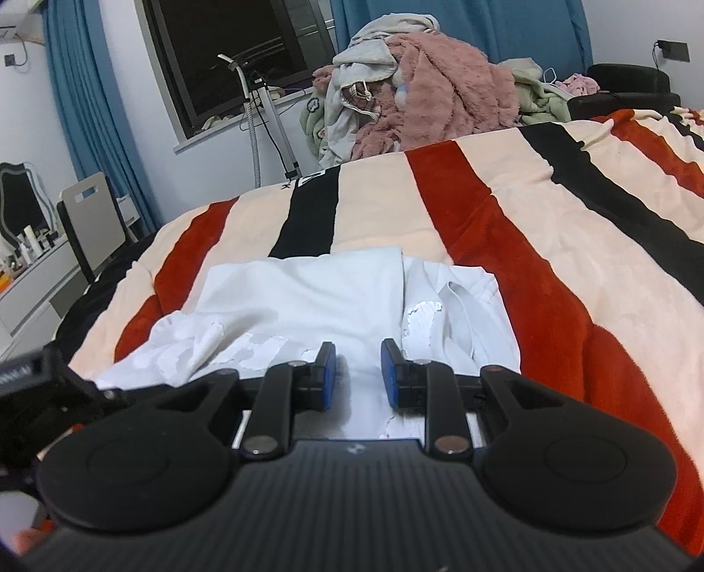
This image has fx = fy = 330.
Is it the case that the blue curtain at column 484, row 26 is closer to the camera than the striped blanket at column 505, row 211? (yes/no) no
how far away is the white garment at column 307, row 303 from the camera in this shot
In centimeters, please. 19.9 centimeters, roughly.
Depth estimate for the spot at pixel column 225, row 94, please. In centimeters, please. About 152.0 centimeters from the camera.
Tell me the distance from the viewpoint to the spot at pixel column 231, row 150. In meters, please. Depth: 1.585 meters.
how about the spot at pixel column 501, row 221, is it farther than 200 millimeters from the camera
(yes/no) yes
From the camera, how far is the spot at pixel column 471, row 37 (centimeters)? Close to 123.7 centimeters.
